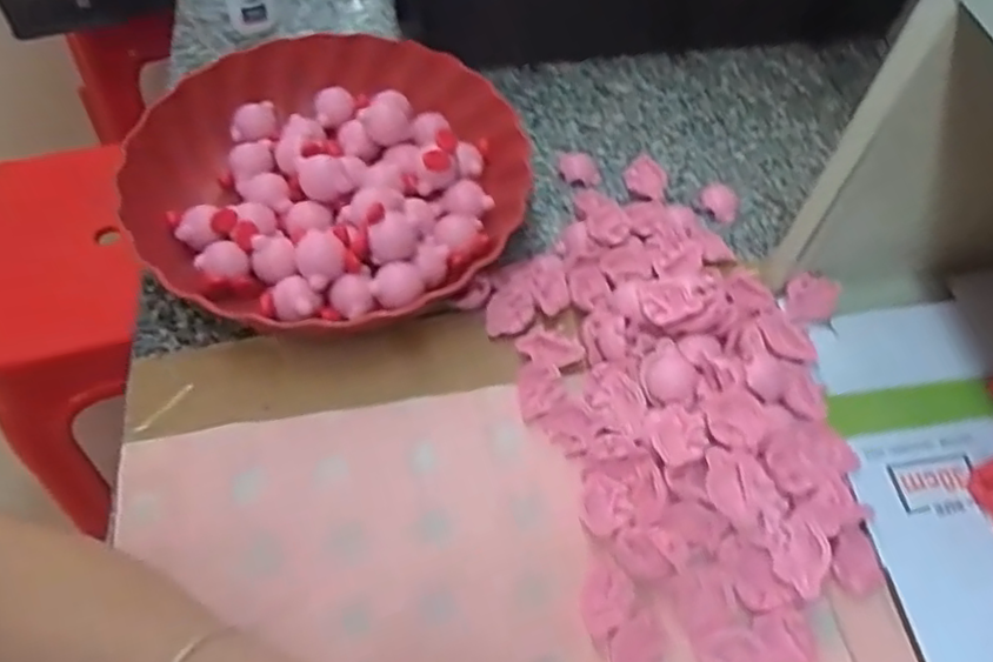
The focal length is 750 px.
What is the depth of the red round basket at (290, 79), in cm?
47.9
